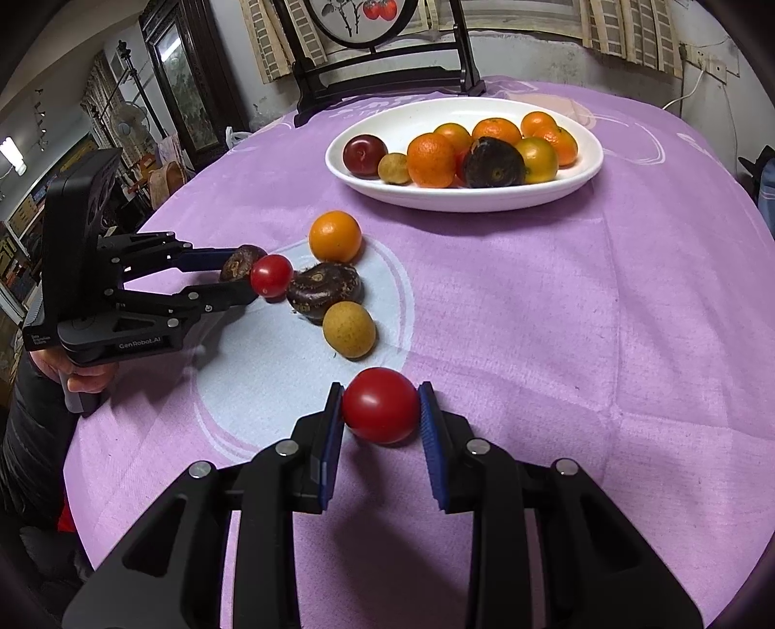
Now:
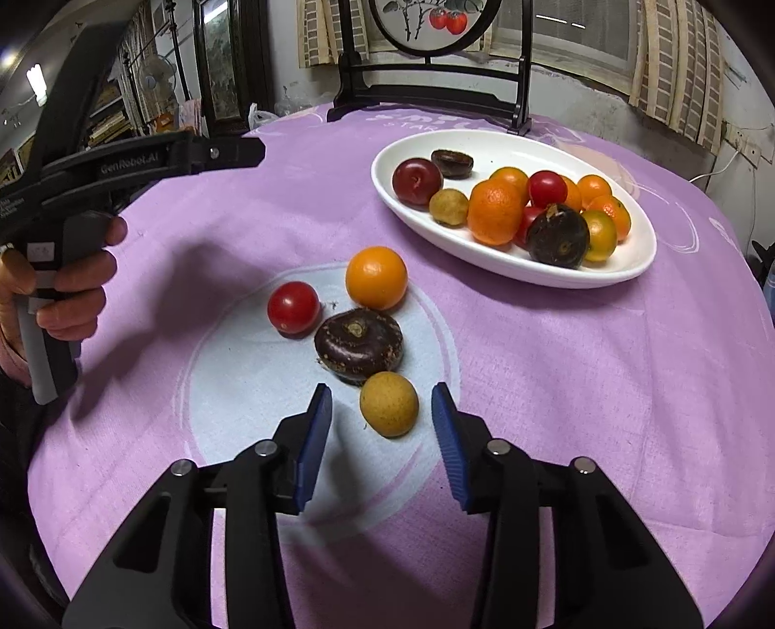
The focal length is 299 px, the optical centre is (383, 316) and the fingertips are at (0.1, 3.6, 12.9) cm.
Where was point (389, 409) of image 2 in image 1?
[343, 327]
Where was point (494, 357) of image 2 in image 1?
[443, 278]
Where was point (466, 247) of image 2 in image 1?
[406, 194]
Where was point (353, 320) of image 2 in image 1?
[316, 271]
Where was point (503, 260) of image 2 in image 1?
[440, 194]
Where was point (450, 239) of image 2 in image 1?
[392, 190]
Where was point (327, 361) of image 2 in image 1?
[296, 305]
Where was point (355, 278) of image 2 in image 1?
[314, 239]
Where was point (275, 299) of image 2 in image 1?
[255, 271]
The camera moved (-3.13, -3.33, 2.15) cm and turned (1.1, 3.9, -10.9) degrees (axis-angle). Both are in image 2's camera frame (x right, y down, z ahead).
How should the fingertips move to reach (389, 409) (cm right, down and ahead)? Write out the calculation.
In image 1: (343, 327)
Lens distortion: small
Corrected for the turn = (343, 327) rotated by (-1.1, -3.9, 10.9) degrees = (320, 323)
Parallax in y = 323 − 409 = -86 px
Pixels from centre = 323 − 316 = 7 px
Depth = (focal length × move down − pixels from centre × move ahead) ÷ parallax = (299 × (-3.33) − 7 × 2.15) ÷ (-86) = (-995.67 − 15.05) ÷ (-86) = -1010.72 ÷ (-86) = 11.8 cm
Right of the camera ≈ 0.2 cm
Down from the camera ≈ 3.8 cm
From the fingertips = (right, down, depth) − fingertips = (0.2, 3.8, 11.8) − (0.1, 3.6, 12.9) = (0.1, 0.2, -1.1) cm
If I closed now, would that point be between the fingertips? yes
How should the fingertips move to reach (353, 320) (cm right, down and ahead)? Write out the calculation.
In image 1: (316, 271)
Lens distortion: small
Corrected for the turn = (316, 271) rotated by (-1.1, -3.9, 10.9) degrees = (304, 262)
Parallax in y = 262 − 320 = -58 px
Pixels from centre = 262 − 316 = -54 px
Depth = (focal length × move down − pixels from centre × move ahead) ÷ parallax = (299 × (-3.33) − (-54) × 2.15) ÷ (-58) = (-995.67 − (-116.1)) ÷ (-58) = -879.57 ÷ (-58) = 15.2 cm
Right of the camera = (x − centre x) × depth ÷ focal length = (353 − 383) × 15.2 ÷ 299 = -1.5 cm
Down from the camera = (y − centre y) × depth ÷ focal length = (320 − 316) × 15.2 ÷ 299 = 0.2 cm
From the fingertips = (right, down, depth) − fingertips = (-1.5, 0.2, 15.2) − (0.1, 3.6, 12.9) = (-1.6, -3.4, 2.3) cm
If I closed now, would that point be between the fingertips? no
